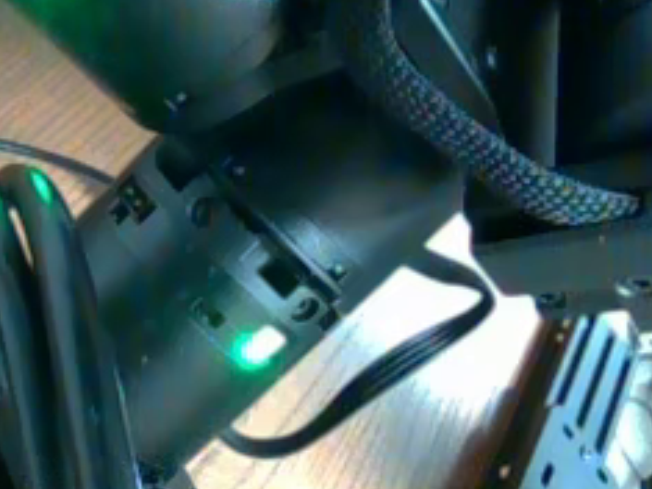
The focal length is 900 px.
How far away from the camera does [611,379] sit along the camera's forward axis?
60.2 cm

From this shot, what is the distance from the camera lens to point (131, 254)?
174 millimetres

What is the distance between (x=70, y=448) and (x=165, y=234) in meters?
0.099

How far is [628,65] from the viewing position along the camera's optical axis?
146mm

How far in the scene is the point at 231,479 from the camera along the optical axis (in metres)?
0.403

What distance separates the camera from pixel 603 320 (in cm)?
62.1

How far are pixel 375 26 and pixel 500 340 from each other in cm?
45.4

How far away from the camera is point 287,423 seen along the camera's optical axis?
0.436 metres

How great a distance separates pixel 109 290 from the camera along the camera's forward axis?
0.175 m

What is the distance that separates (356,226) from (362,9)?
0.152 feet

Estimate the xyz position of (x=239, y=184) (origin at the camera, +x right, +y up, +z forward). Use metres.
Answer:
(-0.017, 0.011, 0.170)

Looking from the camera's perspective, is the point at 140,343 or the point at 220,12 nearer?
the point at 220,12

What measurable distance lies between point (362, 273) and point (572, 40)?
55 millimetres

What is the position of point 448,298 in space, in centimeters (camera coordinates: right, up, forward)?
(6.7, -3.2, 55.4)

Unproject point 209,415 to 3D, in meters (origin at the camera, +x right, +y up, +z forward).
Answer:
(-0.024, -0.035, 0.185)

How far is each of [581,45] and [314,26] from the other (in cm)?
4.2

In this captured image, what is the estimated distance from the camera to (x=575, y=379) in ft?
1.882

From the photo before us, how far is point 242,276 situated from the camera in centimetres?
17.3

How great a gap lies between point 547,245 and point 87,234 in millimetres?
87

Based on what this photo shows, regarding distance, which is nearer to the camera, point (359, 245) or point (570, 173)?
point (570, 173)
